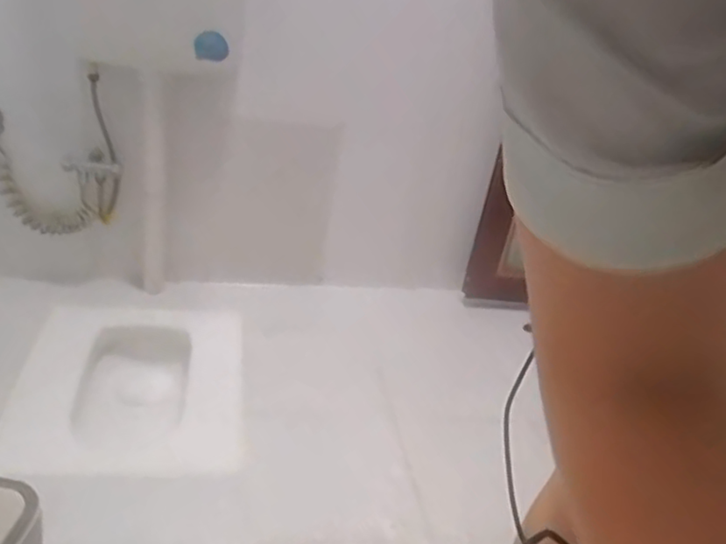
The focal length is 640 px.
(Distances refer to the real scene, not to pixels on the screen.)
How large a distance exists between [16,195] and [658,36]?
57.66 inches

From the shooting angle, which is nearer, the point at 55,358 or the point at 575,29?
the point at 575,29

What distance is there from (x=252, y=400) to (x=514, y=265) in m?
0.766

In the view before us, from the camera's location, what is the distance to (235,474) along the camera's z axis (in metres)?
1.064

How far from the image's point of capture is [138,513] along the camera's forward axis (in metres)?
0.931

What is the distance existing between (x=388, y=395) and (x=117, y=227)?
709 millimetres

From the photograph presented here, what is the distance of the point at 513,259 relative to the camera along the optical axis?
164.6cm

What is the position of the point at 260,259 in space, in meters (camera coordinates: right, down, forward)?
(-0.257, -0.032, 1.584)

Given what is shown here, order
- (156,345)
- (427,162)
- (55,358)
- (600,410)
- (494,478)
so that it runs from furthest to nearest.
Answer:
(427,162)
(156,345)
(55,358)
(494,478)
(600,410)

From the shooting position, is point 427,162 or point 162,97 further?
point 427,162

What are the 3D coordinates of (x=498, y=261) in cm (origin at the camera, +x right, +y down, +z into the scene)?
(34.0, -2.8, 162.1)

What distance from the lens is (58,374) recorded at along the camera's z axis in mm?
1214

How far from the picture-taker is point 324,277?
1635 millimetres

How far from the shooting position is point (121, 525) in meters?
0.901

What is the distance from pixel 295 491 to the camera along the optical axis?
1037 millimetres

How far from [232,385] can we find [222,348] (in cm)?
10.8

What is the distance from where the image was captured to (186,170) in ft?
4.717

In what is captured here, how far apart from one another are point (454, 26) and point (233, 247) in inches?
31.57

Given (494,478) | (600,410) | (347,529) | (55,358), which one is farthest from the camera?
(55,358)

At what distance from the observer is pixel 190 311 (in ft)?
4.780

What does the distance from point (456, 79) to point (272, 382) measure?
3.032 feet

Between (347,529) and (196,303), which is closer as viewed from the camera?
(347,529)

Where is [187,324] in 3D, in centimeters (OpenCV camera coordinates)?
(-40.0, 11.9, 143.4)
